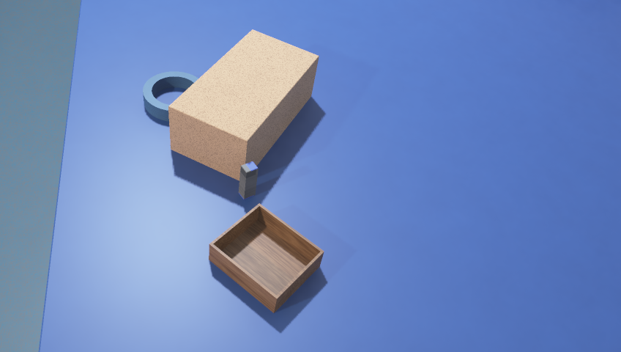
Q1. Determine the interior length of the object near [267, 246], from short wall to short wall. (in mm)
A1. 109

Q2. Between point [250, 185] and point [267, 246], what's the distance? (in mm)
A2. 96

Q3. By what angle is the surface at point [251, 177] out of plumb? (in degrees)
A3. 0

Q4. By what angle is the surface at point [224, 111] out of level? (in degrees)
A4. 0

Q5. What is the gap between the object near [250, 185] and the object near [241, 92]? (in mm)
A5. 13

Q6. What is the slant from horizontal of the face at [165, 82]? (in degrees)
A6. 89

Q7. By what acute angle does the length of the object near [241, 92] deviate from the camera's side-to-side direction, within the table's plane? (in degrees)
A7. 65

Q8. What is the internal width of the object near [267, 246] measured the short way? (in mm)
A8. 90

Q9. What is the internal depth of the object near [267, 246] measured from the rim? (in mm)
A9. 33

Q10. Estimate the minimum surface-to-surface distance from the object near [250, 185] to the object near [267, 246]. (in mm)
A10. 40

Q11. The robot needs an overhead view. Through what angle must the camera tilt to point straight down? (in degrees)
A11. 43

